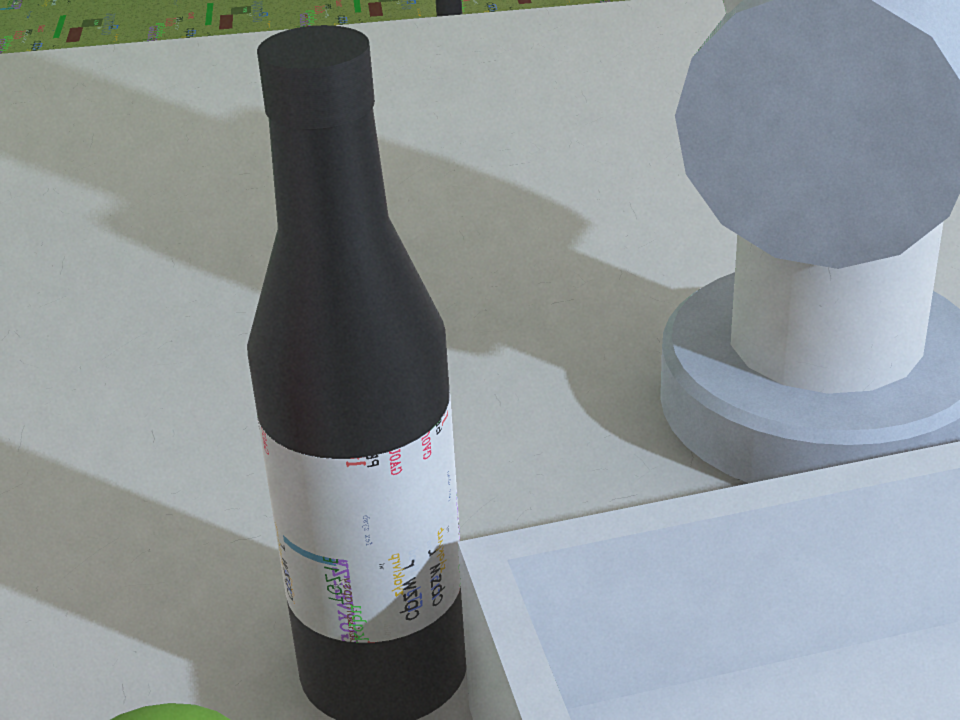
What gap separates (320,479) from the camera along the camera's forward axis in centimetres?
43.7

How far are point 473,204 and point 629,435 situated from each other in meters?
0.223

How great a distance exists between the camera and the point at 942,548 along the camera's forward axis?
1.632ft

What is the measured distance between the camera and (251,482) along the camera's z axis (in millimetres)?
608

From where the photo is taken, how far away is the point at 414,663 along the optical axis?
483 millimetres

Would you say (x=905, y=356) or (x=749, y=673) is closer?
(x=749, y=673)

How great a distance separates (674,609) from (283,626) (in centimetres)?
14.8

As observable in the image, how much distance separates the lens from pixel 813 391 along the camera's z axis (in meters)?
0.585

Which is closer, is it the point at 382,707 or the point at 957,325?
the point at 382,707

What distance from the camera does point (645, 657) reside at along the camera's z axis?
1.609ft

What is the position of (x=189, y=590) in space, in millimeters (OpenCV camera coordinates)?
(-110, 87, 556)

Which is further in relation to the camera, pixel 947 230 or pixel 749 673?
pixel 947 230

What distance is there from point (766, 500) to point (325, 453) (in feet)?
0.470

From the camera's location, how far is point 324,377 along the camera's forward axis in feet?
1.369

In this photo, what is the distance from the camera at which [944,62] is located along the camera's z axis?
47.6 cm

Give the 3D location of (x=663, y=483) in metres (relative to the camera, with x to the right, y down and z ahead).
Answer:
(0.075, 0.050, 0.596)

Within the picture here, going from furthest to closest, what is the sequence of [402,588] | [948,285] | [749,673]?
[948,285] > [749,673] > [402,588]

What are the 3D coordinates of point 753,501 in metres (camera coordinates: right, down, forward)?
(0.087, 0.045, 0.469)

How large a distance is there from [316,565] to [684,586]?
0.119 m

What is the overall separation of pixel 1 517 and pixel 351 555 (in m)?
0.212

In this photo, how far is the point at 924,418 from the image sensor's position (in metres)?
0.567

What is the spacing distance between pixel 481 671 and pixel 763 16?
0.771ft

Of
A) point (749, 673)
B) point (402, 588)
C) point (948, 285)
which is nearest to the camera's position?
point (402, 588)
